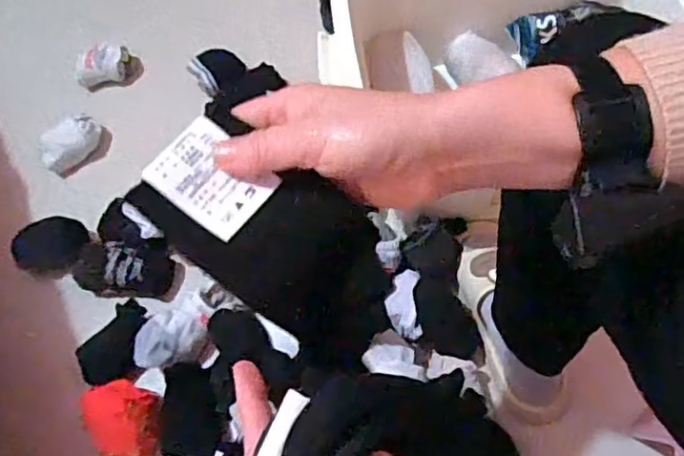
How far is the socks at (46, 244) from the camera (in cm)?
85.3
